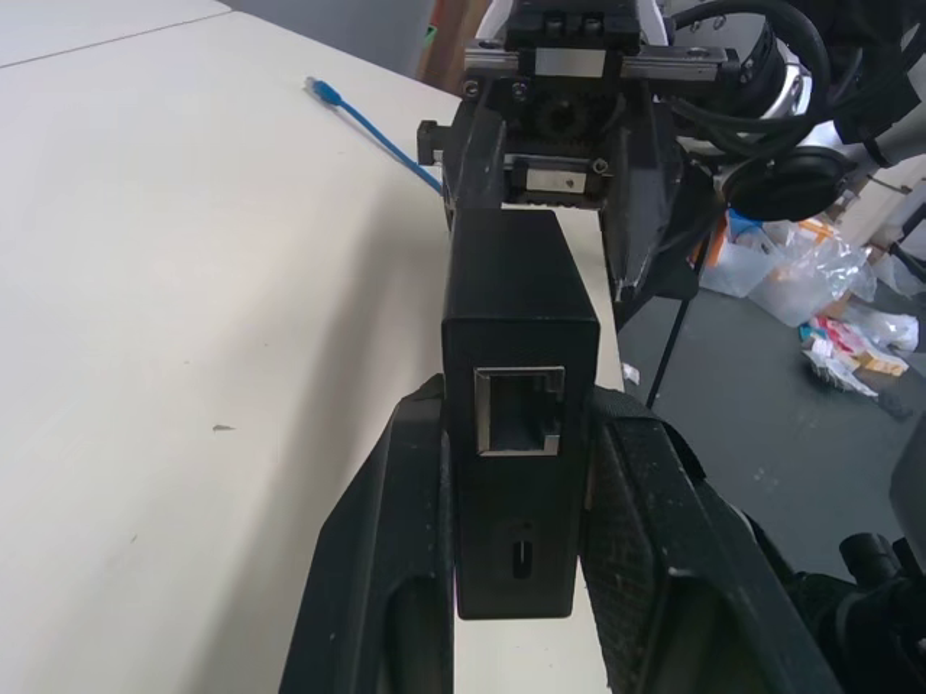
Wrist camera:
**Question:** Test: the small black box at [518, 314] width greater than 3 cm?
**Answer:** no

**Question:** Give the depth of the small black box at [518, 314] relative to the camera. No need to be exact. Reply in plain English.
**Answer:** Depth: 7 cm.

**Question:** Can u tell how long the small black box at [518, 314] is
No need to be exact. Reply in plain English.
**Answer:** close to 7 cm

